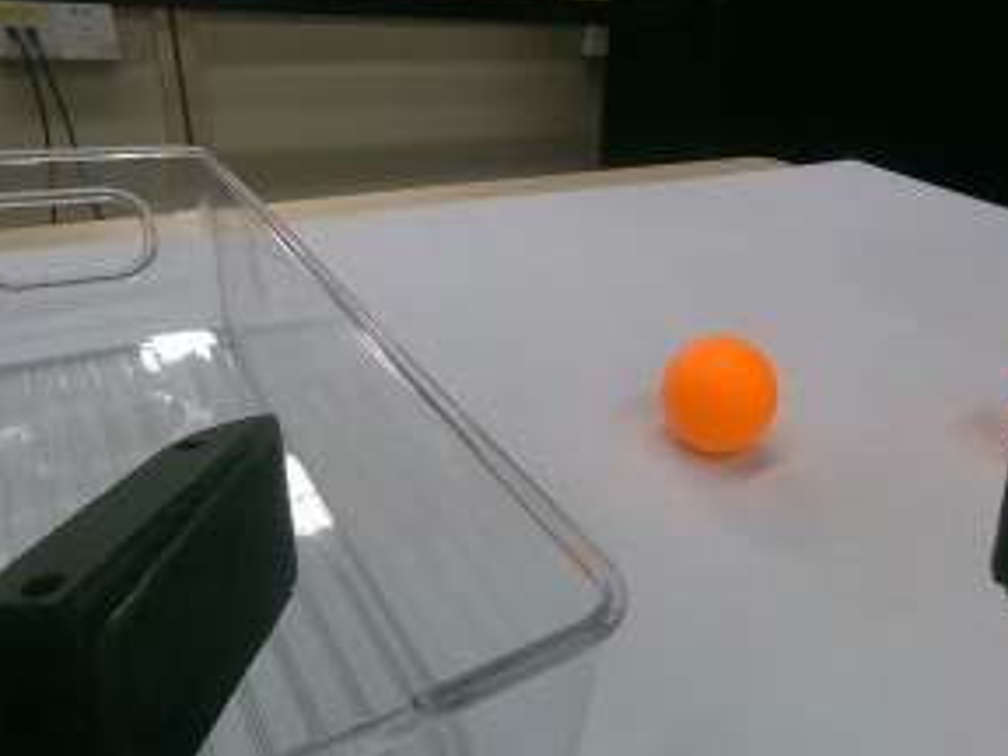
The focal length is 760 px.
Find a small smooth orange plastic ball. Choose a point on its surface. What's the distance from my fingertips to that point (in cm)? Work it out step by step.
Where the fingertips would meet: pixel (632, 446), depth ≈ 11.4 cm
Small smooth orange plastic ball: pixel (719, 386), depth ≈ 24.6 cm
Ahead = object depth - fingertip depth = 24.6 - 11.4 = 13.2 cm
Right of the fingertips ≈ 4.0 cm
Down from the fingertips ≈ -1.0 cm
Straight-line distance = √(ahead² + right² + down²) = √(13.2² + 4.0² + (-1.0)²) = 13.8 cm
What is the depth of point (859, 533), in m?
0.236
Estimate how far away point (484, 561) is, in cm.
13.9
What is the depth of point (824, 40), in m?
1.148
